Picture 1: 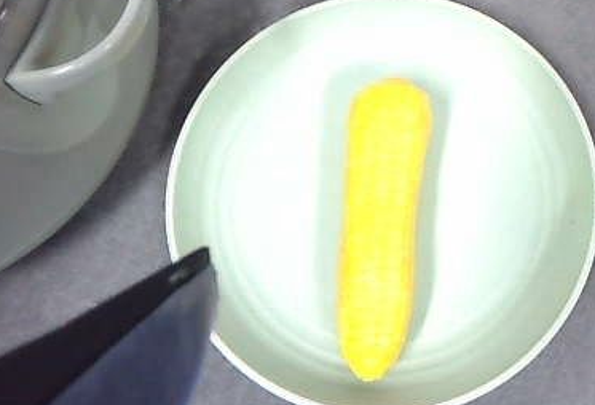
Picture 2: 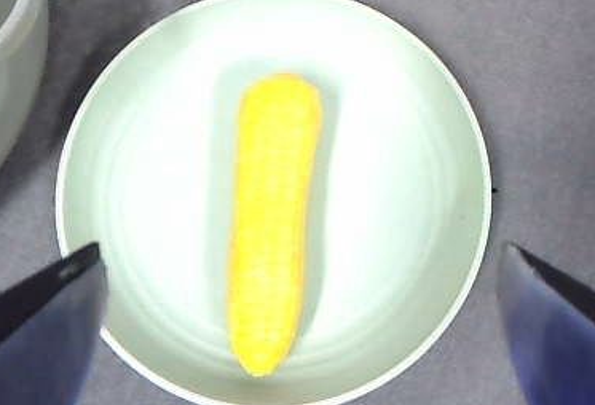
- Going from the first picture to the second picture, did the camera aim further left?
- no
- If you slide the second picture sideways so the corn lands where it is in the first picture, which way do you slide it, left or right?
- right
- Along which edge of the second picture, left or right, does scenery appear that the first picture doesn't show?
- right
